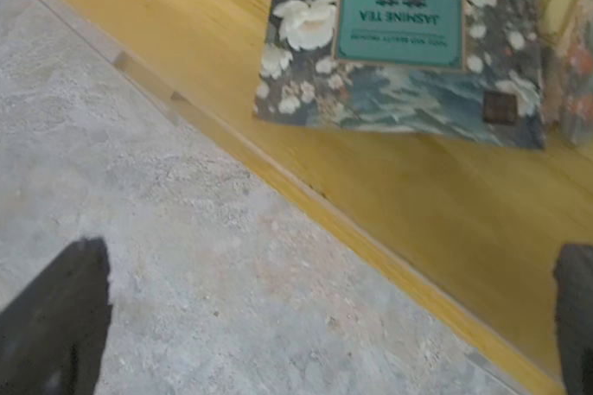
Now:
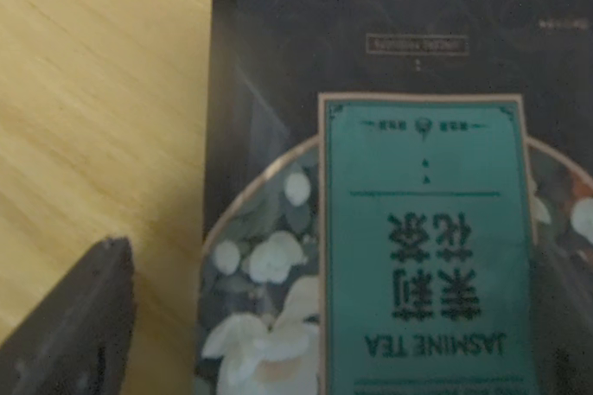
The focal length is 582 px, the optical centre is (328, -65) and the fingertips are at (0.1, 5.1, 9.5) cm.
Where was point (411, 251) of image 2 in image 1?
out of view
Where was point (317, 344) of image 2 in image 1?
[334, 14]
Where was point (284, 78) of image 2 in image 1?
out of view
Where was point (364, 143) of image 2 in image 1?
out of view
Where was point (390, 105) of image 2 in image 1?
out of view
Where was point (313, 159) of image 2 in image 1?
out of view
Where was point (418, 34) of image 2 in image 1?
out of view
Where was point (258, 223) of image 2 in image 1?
out of view
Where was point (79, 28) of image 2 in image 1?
out of view
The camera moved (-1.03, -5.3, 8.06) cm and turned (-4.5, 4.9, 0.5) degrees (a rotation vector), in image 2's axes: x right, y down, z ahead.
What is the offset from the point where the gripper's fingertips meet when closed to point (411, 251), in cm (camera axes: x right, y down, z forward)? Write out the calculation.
Same point in image 1: out of view, so can't triangulate
Depth ≈ 9.3 cm
Right of the camera ≈ 1.3 cm
Down from the camera ≈ 4.7 cm
Offset = (right, down, depth) - fingertips = (1.3, 4.7, 9.3) - (0.1, 5.1, 9.5) = (1.2, -0.4, -0.2) cm
Between the fingers? yes
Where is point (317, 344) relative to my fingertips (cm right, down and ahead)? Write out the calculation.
Same point in image 1: (334, 14)
Lens distortion: small
With the camera's turn undone = (334, 14) rotated by (4.5, -4.9, -0.5) degrees = (285, -32)
Disparity in y = -32 - 344 = -376 px
Pixels from centre = -32 - (-65) = 33 px
Depth = (focal length × move down - pixels from centre × move ahead) / disparity = (582 × (-5.3) - 33 × 8.06) / (-376) = (-3084.6 - 265.98) / (-376) = -3350.58 / (-376) = 8.9 cm
Right of the camera ≈ -0.2 cm
Down from the camera ≈ 5.8 cm
Offset = (right, down, depth) - fingertips = (-0.2, 5.8, 8.9) - (0.1, 5.1, 9.5) = (-0.3, 0.7, -0.6) cm
Between the fingers? yes
